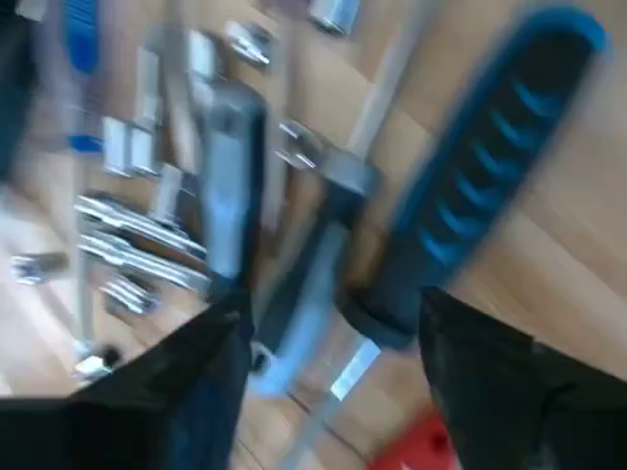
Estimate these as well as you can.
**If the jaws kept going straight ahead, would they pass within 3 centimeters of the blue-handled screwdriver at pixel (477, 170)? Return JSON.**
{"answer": false}

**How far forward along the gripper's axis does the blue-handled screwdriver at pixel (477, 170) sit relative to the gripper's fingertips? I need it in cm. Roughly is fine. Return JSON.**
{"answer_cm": 4}

